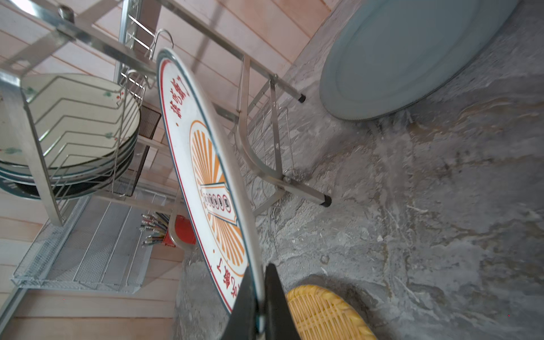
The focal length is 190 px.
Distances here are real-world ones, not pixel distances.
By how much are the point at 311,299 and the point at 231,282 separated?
0.465 ft

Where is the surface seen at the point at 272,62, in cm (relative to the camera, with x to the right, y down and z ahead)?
(3.8, -27.4, 53.5)

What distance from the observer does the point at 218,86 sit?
58.8cm

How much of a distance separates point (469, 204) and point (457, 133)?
2.45 inches

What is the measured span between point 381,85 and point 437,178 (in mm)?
134

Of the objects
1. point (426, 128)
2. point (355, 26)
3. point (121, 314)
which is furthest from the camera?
point (121, 314)

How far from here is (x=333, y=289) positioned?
8.94 inches

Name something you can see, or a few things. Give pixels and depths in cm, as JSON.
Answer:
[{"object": "white sunburst plate", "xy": [206, 176], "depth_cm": 13.0}]

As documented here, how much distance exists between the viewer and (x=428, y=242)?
16.8 cm

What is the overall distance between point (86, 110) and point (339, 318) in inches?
19.36

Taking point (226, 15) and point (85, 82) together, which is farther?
point (226, 15)

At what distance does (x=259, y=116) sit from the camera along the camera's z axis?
59.3cm

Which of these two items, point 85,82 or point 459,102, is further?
point 85,82

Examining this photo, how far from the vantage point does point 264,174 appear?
224 millimetres

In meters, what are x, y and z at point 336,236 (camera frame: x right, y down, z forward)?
(0.100, 0.084, 0.245)

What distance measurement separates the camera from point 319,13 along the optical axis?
0.46m

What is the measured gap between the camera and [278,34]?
1.597 ft

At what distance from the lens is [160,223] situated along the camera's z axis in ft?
2.11
